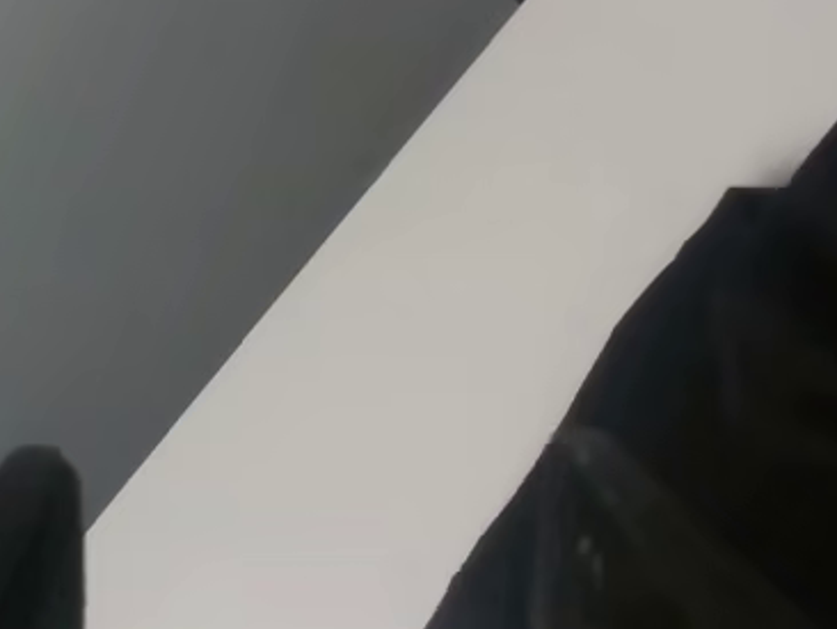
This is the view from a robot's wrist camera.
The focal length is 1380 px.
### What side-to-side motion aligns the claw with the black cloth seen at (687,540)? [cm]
Right by 2.7 cm

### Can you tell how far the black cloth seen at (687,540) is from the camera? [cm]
10.0 cm

